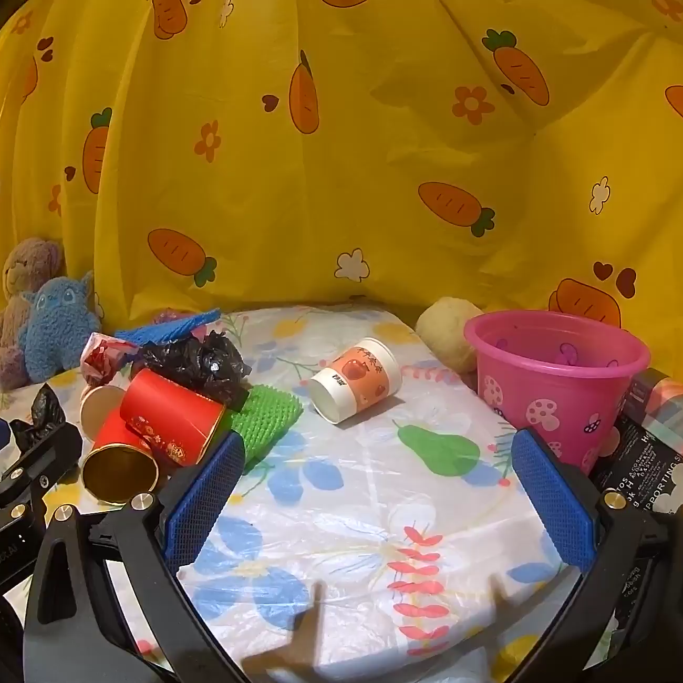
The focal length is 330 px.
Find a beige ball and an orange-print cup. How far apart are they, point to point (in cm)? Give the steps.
Beige ball: at (441, 323), depth ≈ 55.1 cm
Orange-print cup: at (365, 375), depth ≈ 32.0 cm
Gap across the image ≈ 13.9 cm
Depth gap = 55.1 - 32.0 = 23.1 cm
Distance = sqrt(gap across the image^2 + depth gap^2) = sqrt(13.9^2 + 23.1^2) = 27.0 cm
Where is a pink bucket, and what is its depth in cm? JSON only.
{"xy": [557, 373], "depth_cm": 25.3}
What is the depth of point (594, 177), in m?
0.414
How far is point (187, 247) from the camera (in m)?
0.545
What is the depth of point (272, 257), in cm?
53.7
